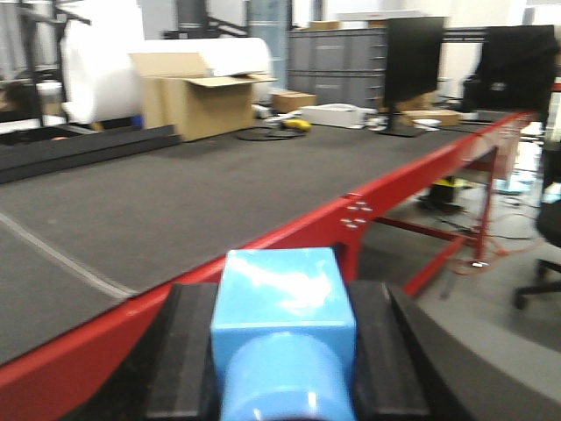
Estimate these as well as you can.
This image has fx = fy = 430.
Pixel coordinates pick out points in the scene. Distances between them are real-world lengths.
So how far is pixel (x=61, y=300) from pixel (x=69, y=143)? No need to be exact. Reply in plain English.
That's roughly 90 cm.
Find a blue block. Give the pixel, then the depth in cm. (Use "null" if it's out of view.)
(x=282, y=307), 10 cm
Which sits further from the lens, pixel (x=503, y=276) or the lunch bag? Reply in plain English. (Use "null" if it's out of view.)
null
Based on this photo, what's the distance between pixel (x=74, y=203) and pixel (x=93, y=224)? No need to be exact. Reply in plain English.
About 18 cm, straight-line.
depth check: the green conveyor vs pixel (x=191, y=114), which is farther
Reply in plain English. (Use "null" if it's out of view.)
null
